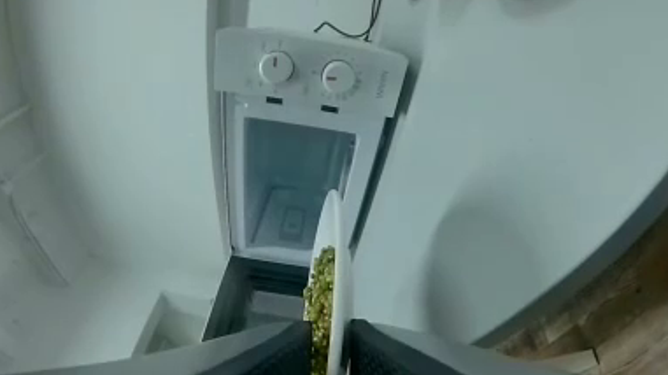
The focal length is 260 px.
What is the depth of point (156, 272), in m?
2.30
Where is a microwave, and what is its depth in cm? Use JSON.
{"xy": [311, 106], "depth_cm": 36.6}
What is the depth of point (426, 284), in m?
0.21
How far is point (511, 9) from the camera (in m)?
0.13
